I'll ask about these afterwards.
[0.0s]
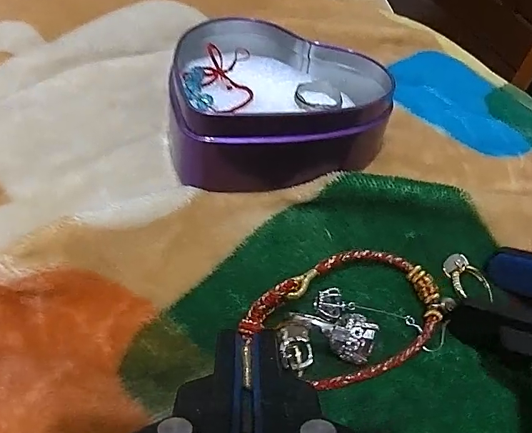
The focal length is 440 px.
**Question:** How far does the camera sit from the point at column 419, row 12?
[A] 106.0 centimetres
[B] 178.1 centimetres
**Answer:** [B] 178.1 centimetres

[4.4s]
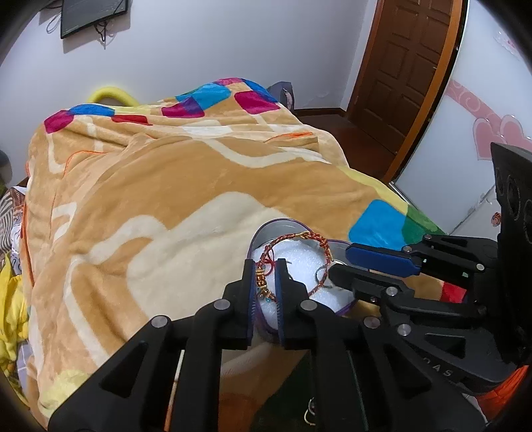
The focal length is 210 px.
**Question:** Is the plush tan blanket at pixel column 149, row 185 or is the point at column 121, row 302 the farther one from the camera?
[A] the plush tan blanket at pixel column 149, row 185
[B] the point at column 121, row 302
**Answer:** [A] the plush tan blanket at pixel column 149, row 185

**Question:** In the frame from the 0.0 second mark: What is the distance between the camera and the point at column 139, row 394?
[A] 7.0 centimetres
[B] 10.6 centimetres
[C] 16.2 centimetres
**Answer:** [B] 10.6 centimetres

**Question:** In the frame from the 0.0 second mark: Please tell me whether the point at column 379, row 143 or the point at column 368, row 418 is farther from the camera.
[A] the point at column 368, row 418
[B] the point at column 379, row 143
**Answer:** [B] the point at column 379, row 143

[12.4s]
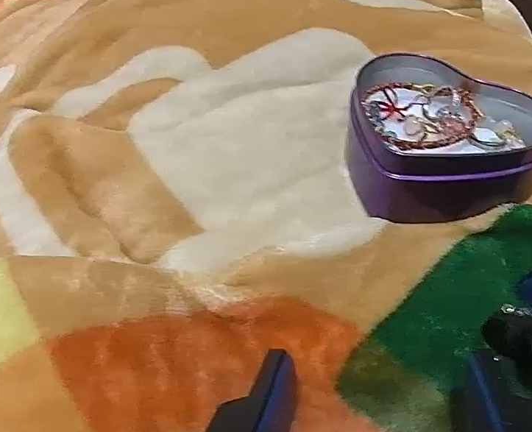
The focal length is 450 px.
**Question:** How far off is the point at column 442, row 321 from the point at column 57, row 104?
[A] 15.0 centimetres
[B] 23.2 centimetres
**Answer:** [B] 23.2 centimetres

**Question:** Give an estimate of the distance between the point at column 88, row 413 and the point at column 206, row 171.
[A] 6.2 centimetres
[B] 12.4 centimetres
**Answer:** [B] 12.4 centimetres

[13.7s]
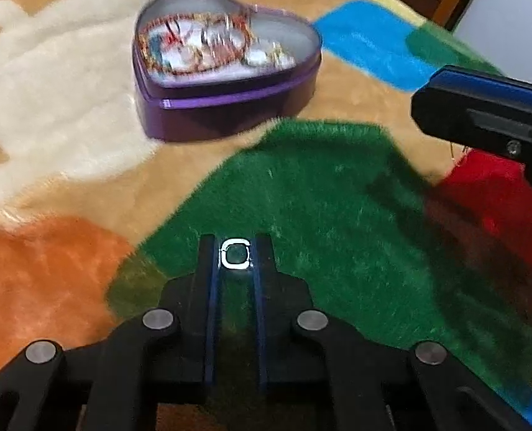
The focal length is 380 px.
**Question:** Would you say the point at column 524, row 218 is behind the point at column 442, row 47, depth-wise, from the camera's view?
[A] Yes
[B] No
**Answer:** [B] No

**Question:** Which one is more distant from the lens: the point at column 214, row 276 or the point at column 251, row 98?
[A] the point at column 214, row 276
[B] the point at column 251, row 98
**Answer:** [B] the point at column 251, row 98

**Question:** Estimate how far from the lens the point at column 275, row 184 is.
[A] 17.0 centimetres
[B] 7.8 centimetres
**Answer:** [A] 17.0 centimetres

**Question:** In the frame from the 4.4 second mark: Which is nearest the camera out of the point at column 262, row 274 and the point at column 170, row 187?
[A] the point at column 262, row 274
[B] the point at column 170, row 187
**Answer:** [A] the point at column 262, row 274

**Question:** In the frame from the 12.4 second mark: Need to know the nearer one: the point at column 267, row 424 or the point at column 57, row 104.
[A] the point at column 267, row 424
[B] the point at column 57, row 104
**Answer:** [A] the point at column 267, row 424

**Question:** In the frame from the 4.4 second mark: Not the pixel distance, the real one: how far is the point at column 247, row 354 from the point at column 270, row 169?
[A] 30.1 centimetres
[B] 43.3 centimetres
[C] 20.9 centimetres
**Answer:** [C] 20.9 centimetres

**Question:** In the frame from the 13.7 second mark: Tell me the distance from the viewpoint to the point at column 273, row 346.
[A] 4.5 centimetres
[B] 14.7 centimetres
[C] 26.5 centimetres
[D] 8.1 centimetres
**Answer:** [D] 8.1 centimetres

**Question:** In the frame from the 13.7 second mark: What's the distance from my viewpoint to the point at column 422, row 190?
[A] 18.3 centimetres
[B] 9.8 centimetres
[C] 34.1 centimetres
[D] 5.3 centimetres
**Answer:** [A] 18.3 centimetres

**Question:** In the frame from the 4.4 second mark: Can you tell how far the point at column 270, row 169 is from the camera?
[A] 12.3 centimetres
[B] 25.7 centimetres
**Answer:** [B] 25.7 centimetres

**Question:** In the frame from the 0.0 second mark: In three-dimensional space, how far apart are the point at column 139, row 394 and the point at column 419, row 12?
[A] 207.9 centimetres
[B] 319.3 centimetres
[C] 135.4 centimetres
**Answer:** [A] 207.9 centimetres

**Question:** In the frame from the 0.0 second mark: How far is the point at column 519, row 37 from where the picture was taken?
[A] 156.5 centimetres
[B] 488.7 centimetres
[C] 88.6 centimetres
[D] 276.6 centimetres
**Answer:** [A] 156.5 centimetres

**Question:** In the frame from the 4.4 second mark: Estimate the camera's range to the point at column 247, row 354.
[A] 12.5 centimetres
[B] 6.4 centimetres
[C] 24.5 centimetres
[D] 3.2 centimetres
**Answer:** [A] 12.5 centimetres

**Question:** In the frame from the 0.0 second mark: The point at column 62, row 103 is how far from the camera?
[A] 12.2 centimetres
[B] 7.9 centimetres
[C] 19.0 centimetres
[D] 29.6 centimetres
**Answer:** [C] 19.0 centimetres

